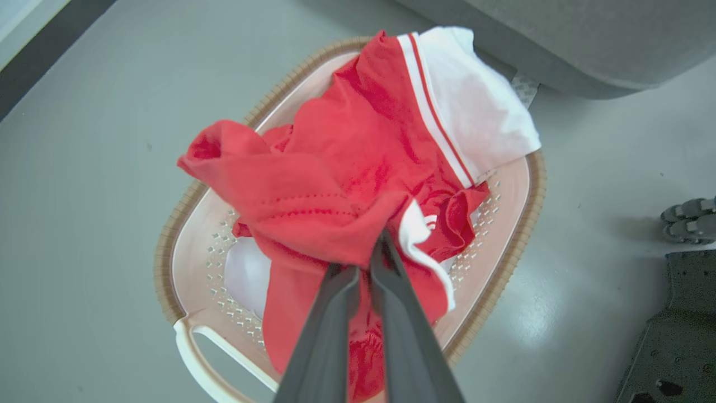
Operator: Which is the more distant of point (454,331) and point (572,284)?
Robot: point (572,284)
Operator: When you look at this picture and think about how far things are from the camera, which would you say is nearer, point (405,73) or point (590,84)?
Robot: point (405,73)
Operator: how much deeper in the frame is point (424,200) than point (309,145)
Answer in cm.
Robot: 5.7
